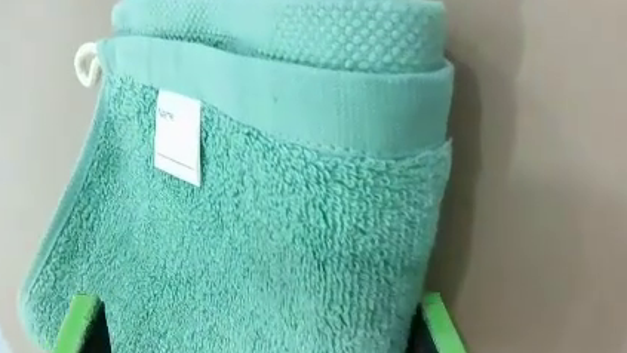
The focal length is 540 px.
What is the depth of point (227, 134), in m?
0.155
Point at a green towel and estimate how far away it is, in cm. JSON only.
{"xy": [261, 288], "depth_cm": 14.8}
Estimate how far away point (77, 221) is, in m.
0.209
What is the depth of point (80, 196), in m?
0.210
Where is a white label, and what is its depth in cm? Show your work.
Position in the image: (178, 113)
Endpoints: (177, 94), (177, 177)
Span in the image = 177 - 94 = 83 px
True span ≈ 3.0 cm
Depth = focal length * true span / span in the image = 540 * 3.0 / 83 = 19.5 cm
